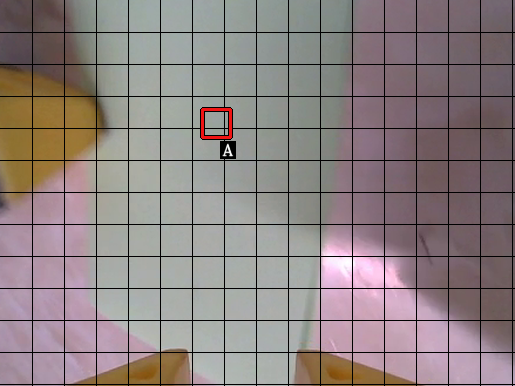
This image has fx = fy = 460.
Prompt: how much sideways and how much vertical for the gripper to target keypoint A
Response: 0.007 m left, then 0.035 m up

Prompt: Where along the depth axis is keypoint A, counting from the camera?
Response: 0.128 m

